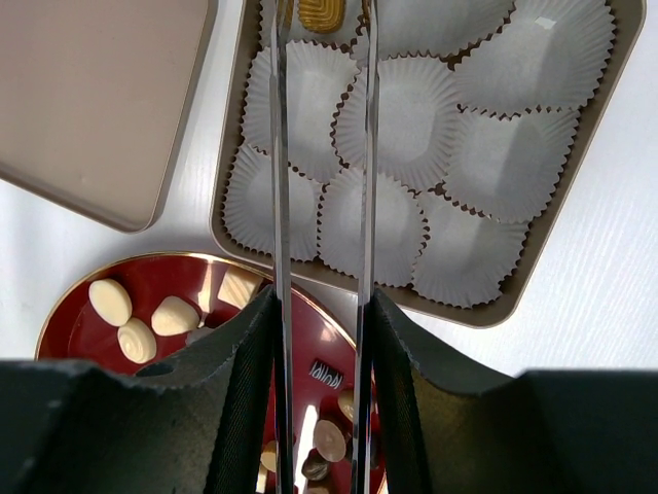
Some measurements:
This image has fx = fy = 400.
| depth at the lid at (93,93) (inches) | 10.9 |
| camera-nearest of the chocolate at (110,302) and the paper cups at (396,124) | paper cups |
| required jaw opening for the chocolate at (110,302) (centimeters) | 3.9 |
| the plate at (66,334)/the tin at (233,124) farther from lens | plate |
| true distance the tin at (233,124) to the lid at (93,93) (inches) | 4.9 |
